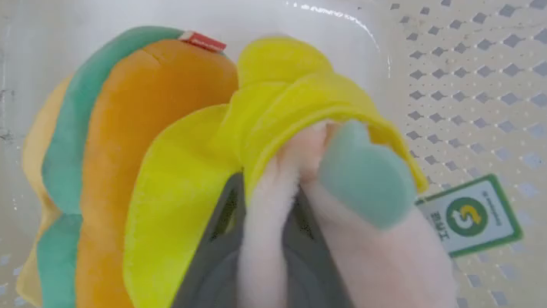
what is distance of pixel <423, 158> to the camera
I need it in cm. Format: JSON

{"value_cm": 23.5}

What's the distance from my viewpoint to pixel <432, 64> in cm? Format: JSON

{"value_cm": 22.0}

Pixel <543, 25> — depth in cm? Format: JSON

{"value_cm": 15.0}

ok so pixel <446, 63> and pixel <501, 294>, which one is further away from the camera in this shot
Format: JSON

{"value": "pixel <446, 63>"}

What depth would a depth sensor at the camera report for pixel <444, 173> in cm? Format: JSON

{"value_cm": 21.9}

